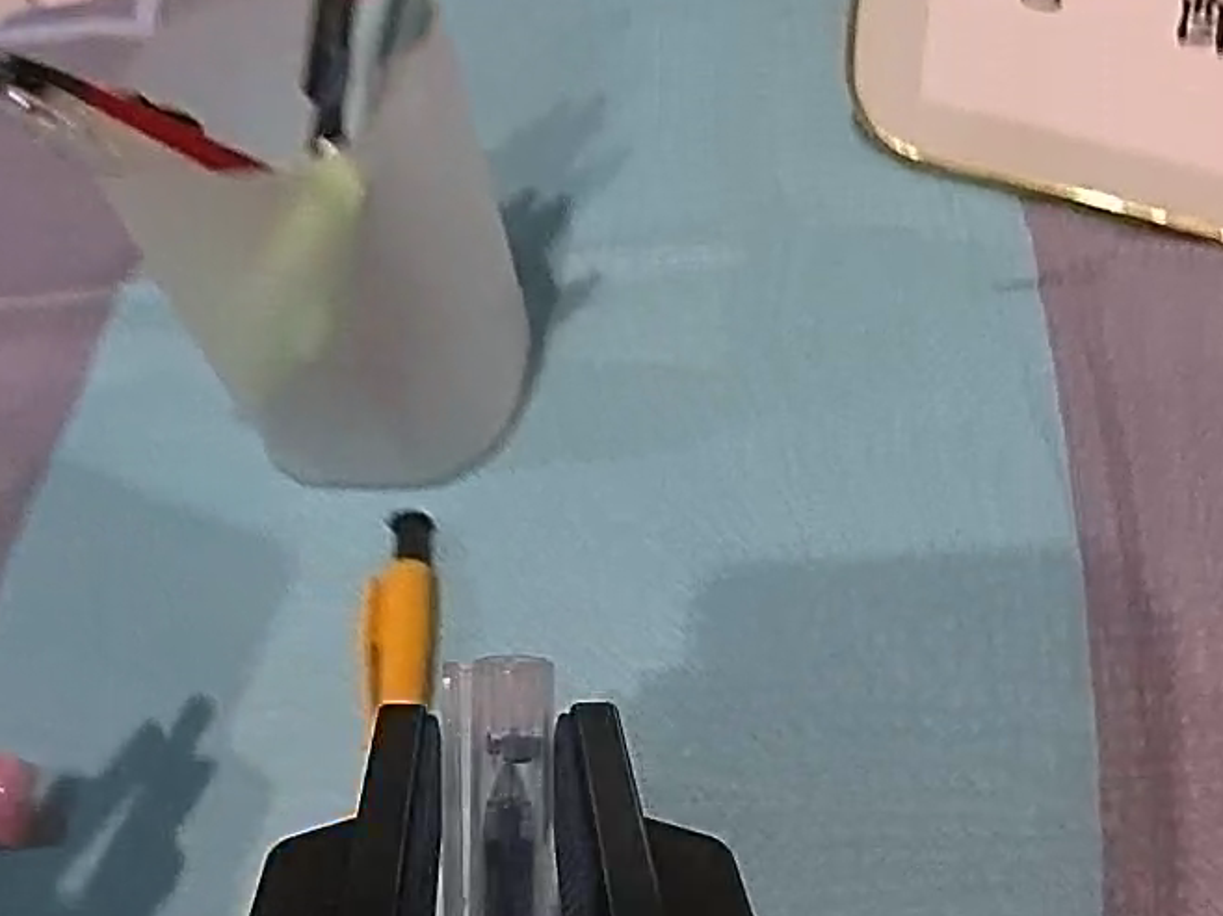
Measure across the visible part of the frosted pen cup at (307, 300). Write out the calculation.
Actual span: about 6.8 cm
Edge pixels: (198, 342), (502, 227)
Apparent span = sqrt((502 - 198)^2 + (342 - 227)^2) = 325 px
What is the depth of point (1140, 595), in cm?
20.3
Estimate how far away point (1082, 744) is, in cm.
18.8
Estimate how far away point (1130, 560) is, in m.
0.207
